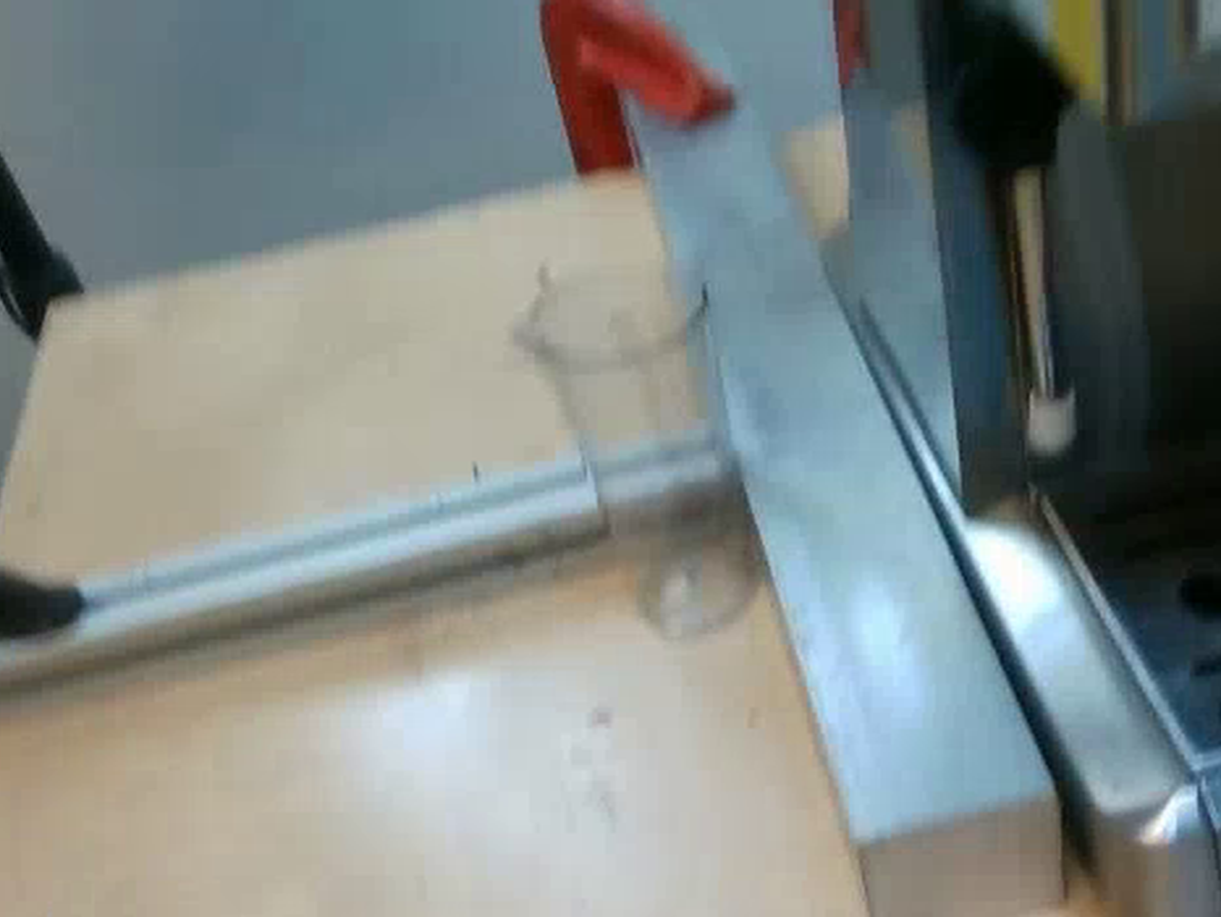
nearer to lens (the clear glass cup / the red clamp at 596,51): the clear glass cup
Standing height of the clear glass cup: 11.1 centimeters
